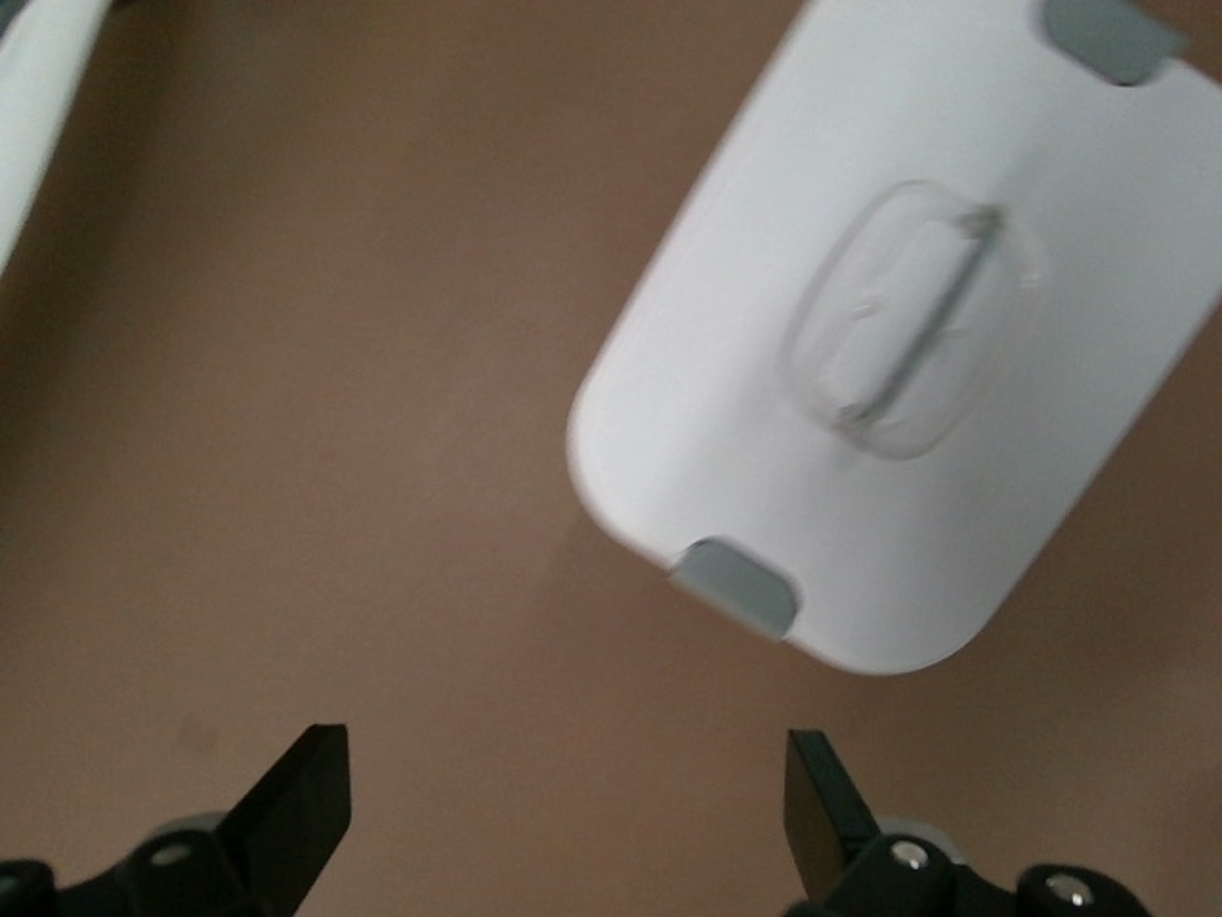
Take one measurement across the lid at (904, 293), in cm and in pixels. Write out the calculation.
Physical size ~ 24.2 cm
Endpoints: (705, 170), (1128, 431)
Apparent size = sqrt((1128 - 705)**2 + (431 - 170)**2) = 497 px
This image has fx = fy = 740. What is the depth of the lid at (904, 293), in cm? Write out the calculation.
Distance = focal length * physical size / apparent size = 740 * 24.2 / 497 = 36.0 cm
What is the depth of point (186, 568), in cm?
54.4
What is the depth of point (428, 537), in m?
0.528
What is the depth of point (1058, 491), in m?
0.363
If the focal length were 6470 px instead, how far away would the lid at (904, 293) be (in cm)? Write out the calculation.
Distance = focal length * physical size / apparent size = 6470 * 24.2 / 497 = 315.0 cm
